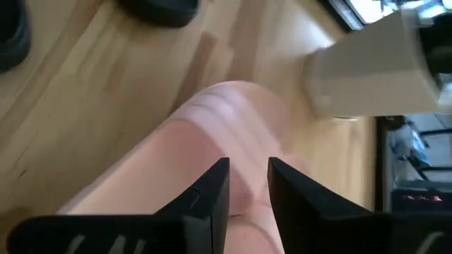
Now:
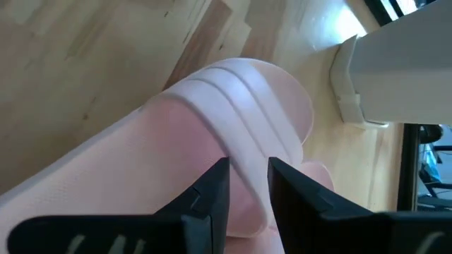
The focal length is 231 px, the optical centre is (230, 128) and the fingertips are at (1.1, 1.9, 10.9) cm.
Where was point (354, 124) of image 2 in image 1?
[327, 120]
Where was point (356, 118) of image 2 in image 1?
[329, 115]
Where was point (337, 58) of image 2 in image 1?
[307, 67]
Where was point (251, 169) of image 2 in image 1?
[244, 169]
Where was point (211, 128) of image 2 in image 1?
[209, 139]
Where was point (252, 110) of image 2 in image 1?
[238, 123]
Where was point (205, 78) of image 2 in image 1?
[201, 103]
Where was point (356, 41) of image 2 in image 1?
[323, 52]
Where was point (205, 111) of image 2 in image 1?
[204, 128]
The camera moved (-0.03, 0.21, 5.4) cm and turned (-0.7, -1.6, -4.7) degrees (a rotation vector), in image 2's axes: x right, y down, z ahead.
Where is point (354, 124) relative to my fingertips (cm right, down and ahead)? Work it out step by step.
Same point in image 1: (327, 120)
Lens distortion: small
Corrected for the turn = (327, 120) rotated by (0.7, 1.6, 4.7) degrees = (335, 125)
Disparity in x = 335 - 354 = -19 px
Pixels from centre = 335 - 230 = 105 px
Depth = (focal length * move right - pixels from centre * move ahead) / disparity = (231 * (-0.03) - 105 * 5.4) / (-19) = (-6.93 - 567) / (-19) = -573.93 / (-19) = 30.2 cm
Right of the camera = (x - centre x) * depth / focal length = (354 - 230) * 30.2 / 231 = 16.2 cm
Down from the camera = (y - centre y) * depth / focal length = (124 - 128) * 30.2 / 231 = -0.5 cm
From the fingertips = (right, down, depth) - fingertips = (16.2, -0.5, 30.2) - (1.1, 1.9, 10.9) = (15.1, -2.4, 19.3) cm
Between the fingers? no
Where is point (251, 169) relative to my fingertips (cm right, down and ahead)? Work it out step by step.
Same point in image 1: (244, 169)
Lens distortion: small
Corrected for the turn = (244, 169) rotated by (0.7, 1.6, 4.7) degrees = (247, 167)
Disparity in x = 247 - 251 = -4 px, too small to triangulate
Depth ≈ 12.6 cm
Right of the camera = (x - centre x) * depth / focal length = (251 - 230) * 12.6 / 231 = 1.1 cm
Down from the camera = (y - centre y) * depth / focal length = (169 - 128) * 12.6 / 231 = 2.2 cm
From the fingertips = (right, down, depth) - fingertips = (1.1, 2.2, 12.6) - (1.1, 1.9, 10.9) = (0.0, 0.3, 1.7) cm
Between the fingers? maybe
